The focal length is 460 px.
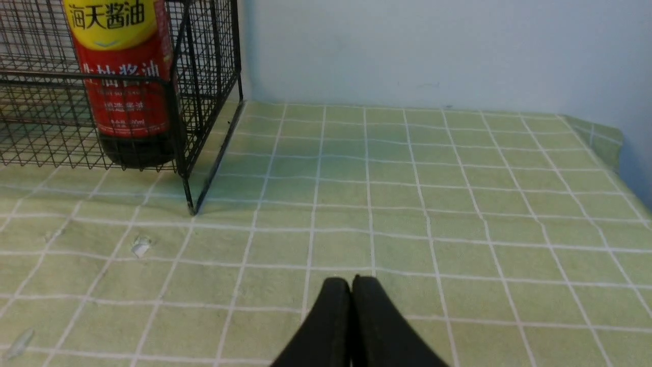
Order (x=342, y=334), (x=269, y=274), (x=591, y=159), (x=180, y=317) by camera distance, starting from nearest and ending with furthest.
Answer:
(x=342, y=334), (x=180, y=317), (x=269, y=274), (x=591, y=159)

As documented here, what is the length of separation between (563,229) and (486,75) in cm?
23.9

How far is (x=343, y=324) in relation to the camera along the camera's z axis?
0.295ft

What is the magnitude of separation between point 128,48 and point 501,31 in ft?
1.327

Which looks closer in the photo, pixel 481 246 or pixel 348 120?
pixel 481 246

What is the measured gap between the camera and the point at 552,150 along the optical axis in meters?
0.513

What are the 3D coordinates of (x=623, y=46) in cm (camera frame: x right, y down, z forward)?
(33.6, -17.0, 54.1)

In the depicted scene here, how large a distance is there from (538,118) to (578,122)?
0.176 feet

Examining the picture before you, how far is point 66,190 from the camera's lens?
0.403 meters

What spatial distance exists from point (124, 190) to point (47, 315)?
5.43 inches

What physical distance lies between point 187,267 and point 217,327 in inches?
2.46

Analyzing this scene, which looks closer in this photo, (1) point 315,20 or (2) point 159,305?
(2) point 159,305

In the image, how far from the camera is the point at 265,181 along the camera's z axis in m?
0.434

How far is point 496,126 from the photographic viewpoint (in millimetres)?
555

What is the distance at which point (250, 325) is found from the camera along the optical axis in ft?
0.975

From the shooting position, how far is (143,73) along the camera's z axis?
322 millimetres

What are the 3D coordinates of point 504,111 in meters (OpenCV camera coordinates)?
(0.214, -0.102, 0.589)

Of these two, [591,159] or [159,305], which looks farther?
[591,159]

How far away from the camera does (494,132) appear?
0.542m

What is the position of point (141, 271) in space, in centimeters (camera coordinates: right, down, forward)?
(-13.8, 5.7, 33.0)

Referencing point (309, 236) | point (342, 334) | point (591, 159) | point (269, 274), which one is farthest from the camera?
point (591, 159)

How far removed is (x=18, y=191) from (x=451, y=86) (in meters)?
0.468

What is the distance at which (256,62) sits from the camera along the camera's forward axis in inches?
21.70
